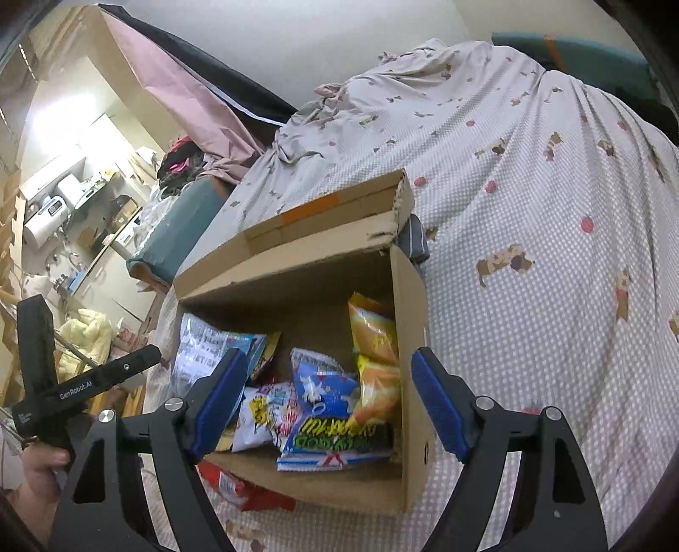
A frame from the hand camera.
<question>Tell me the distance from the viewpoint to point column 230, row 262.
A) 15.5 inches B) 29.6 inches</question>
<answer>A</answer>
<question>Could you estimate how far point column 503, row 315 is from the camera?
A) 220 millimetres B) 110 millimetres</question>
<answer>A</answer>
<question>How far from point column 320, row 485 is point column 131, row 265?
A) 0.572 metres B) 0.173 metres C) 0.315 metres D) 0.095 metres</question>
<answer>A</answer>
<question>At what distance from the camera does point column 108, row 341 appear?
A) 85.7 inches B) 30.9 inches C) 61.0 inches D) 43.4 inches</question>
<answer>C</answer>
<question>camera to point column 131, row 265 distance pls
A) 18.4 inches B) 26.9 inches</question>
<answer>A</answer>
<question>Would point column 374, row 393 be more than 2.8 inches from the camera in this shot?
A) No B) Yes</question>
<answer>B</answer>
